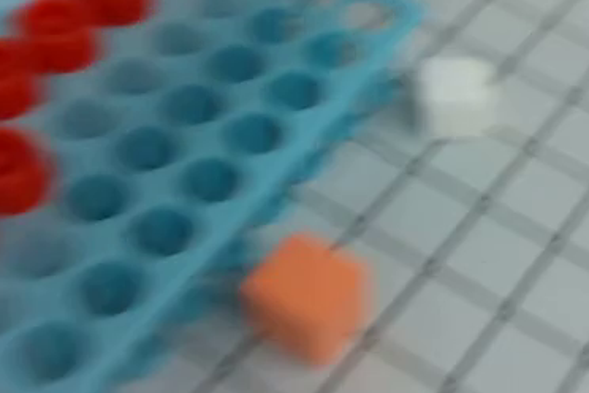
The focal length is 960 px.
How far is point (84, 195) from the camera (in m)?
0.405
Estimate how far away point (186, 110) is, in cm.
45.0
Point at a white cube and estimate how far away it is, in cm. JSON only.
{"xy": [456, 95], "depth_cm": 48.8}
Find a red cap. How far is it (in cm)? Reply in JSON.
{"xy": [56, 21], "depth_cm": 38.9}
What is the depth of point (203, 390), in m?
0.401
